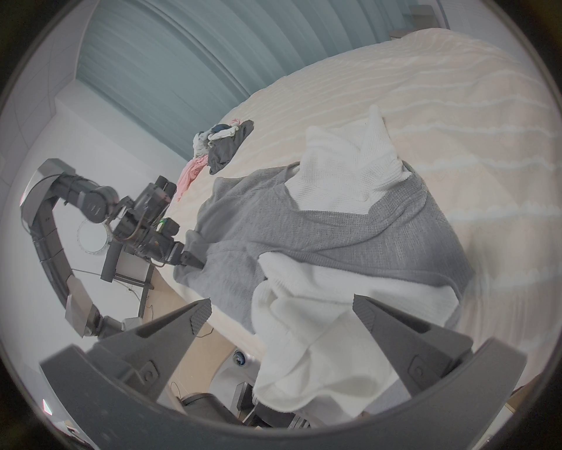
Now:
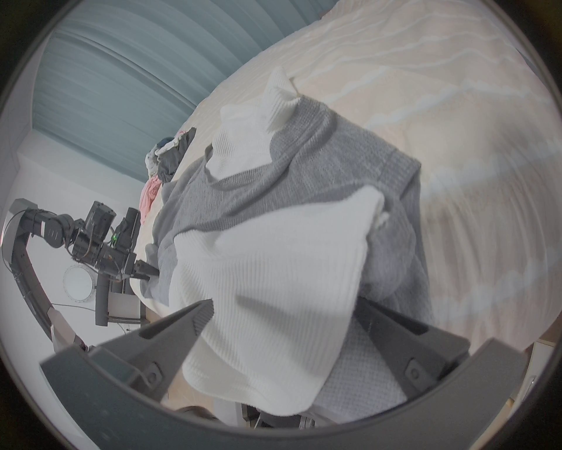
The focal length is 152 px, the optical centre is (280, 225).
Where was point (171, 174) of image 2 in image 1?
[222, 163]
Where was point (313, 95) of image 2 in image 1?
[408, 156]
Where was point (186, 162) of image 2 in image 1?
[244, 158]
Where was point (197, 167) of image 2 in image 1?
[268, 177]
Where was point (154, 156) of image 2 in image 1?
[206, 140]
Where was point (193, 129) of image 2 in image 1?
[250, 122]
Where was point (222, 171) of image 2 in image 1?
[304, 197]
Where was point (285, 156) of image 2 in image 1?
[386, 222]
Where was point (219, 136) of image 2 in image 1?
[307, 161]
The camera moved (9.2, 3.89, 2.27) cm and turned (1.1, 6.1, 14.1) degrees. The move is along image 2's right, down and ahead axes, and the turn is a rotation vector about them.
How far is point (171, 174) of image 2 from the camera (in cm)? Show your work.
In image 1: (222, 163)
Lens distortion: too large to triangulate
Depth: about 49.6 cm
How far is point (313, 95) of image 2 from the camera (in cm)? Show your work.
In image 1: (408, 156)
Lens distortion: too large to triangulate
Depth: about 16.7 cm
